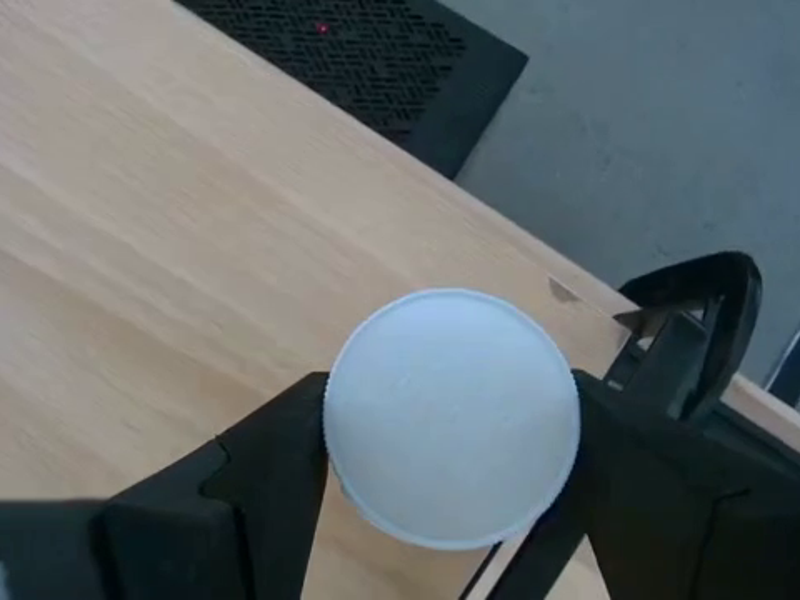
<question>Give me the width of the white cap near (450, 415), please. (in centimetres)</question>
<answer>4.3 cm, roughly.</answer>
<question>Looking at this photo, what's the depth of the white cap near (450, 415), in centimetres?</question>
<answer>8.9 cm, roughly.</answer>
